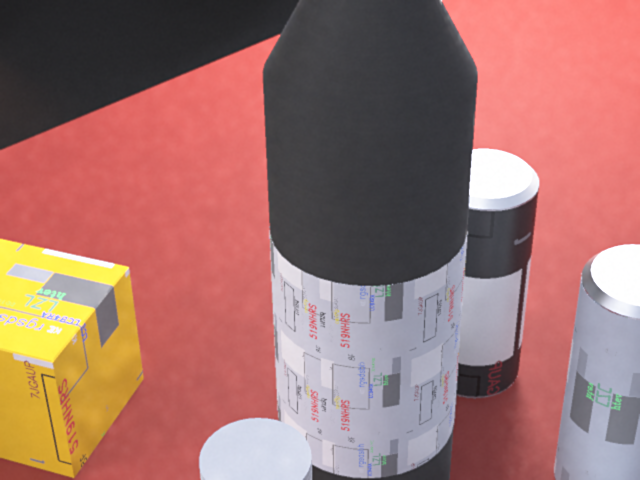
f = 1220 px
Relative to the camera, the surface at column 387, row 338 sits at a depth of 52.5 cm.
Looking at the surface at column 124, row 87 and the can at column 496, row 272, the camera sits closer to the can at column 496, row 272.
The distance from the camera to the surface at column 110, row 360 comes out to 64.5 cm.
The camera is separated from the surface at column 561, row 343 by 71.2 cm.
